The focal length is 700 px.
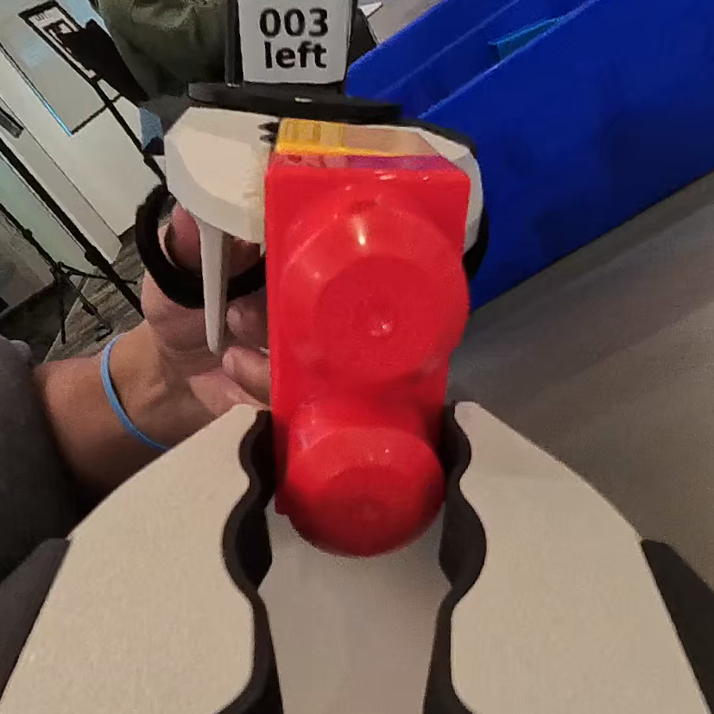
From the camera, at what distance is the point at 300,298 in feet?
0.345

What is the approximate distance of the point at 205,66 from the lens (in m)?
2.178

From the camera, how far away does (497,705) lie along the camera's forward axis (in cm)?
6.6

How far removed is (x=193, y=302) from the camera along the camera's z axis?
9.42 inches

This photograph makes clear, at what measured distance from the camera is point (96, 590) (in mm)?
81

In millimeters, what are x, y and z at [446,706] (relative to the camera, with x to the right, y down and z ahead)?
(9, 36, 66)

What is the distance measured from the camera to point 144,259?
24.9cm

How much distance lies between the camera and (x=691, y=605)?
0.261ft

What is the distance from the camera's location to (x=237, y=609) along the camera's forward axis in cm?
7.8

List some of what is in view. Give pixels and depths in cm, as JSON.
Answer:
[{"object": "red block", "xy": [363, 320], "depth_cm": 10.5}]
